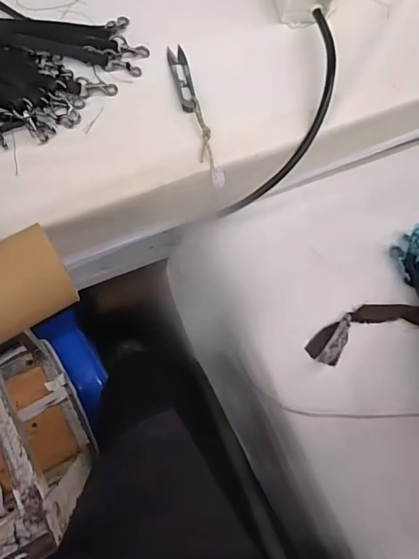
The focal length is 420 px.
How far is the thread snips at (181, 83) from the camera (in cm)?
49.0
